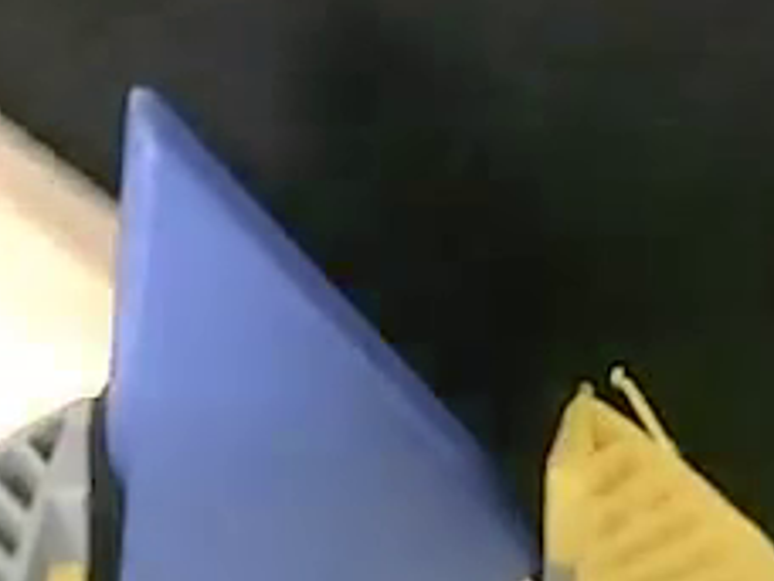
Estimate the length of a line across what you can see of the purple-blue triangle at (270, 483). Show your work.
Physical size ≈ 3.1 cm
Edge pixels: (115, 473), (505, 499)
Size in the image = √((505 - 115)² + (499 - 473)²) = 391 px
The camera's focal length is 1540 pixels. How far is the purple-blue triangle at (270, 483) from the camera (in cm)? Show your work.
Distance from the camera = focal length · physical size / size in the image = 1540 · 3.1 / 391 = 12.2 cm
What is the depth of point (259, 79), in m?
0.119
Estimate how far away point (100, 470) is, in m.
0.119
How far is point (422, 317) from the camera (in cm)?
13.0
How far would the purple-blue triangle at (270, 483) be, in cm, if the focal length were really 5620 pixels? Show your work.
Distance from the camera = focal length · physical size / size in the image = 5620 · 3.1 / 391 = 44.6 cm
